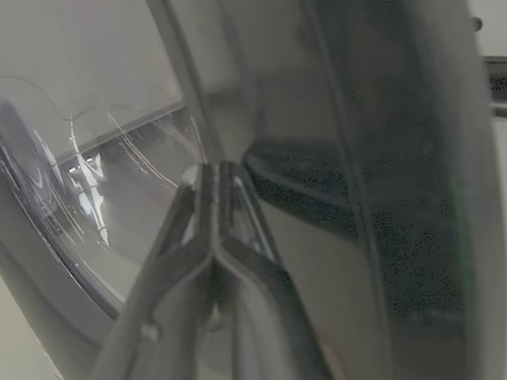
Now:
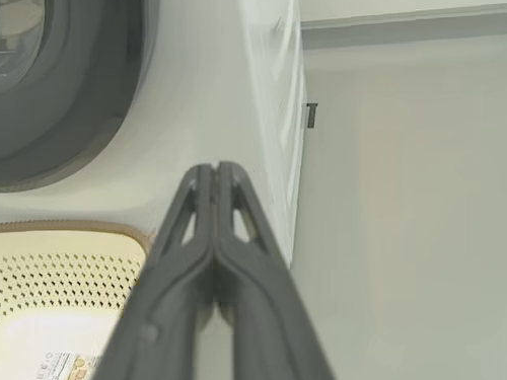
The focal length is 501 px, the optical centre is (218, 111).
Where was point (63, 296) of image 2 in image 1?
out of view
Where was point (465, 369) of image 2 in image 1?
out of view
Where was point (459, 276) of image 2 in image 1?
out of view
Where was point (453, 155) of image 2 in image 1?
out of view
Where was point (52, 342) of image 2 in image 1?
out of view
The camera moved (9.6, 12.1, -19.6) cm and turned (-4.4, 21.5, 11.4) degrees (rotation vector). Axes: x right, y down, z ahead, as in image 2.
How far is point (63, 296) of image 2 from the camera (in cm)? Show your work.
In image 1: out of view, so can't triangulate
Depth by eye ≈ 64.0 cm
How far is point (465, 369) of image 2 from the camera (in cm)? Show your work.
In image 1: out of view, so can't triangulate
Depth by eye ≈ 50.4 cm
